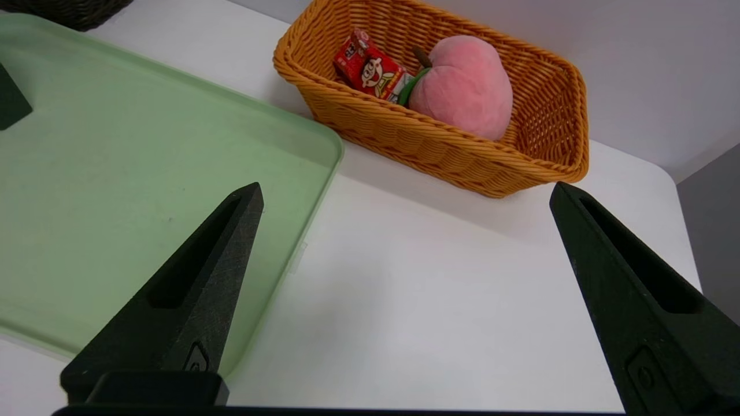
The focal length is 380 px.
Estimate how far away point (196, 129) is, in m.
0.361
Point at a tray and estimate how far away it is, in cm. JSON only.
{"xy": [137, 143], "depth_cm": 33.9}
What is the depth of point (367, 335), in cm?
29.1
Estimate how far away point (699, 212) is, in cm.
56.0
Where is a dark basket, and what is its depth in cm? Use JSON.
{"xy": [78, 21], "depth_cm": 39.2}
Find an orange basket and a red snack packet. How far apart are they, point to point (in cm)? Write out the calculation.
Orange basket: pixel (478, 163), depth ≈ 34.1 cm
Red snack packet: pixel (376, 75), depth ≈ 38.2 cm
Offset across the image ≈ 13.3 cm
Depth offset = 38.2 - 34.1 = 4.1 cm
Straight-line distance = sqrt(offset across the image^2 + depth offset^2) = sqrt(13.3^2 + 4.1^2) = 13.9 cm
